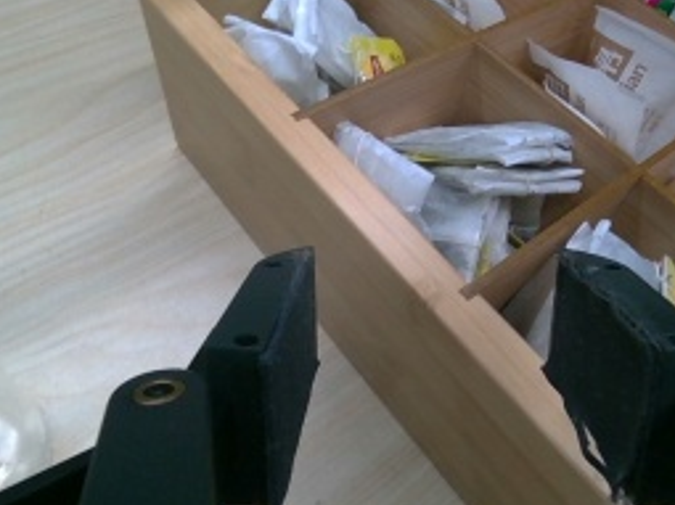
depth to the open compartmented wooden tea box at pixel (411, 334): 14.7 cm
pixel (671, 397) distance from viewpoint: 6.8 cm
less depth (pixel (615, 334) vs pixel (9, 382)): pixel (615, 334)
